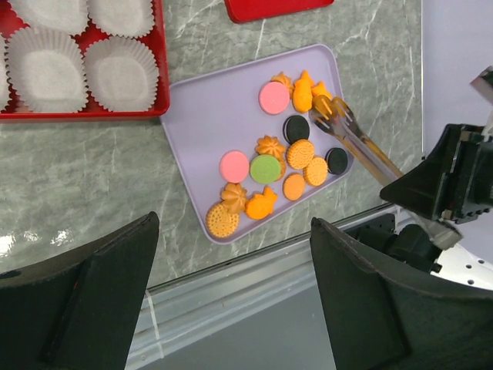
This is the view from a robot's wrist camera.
Prompt: Determine whether the pink cookie at pixel (274, 94) is within 500 millimeters of the end-effector fingertips.
Response: Yes.

Prompt: Determine whether the red box at pixel (96, 115) is within 140 millimeters of the end-effector fingertips.
Response: No.

Prompt: Determine whether the small orange cookie at pixel (300, 154) is within 200 millimeters of the end-effector fingertips.
Response: No.

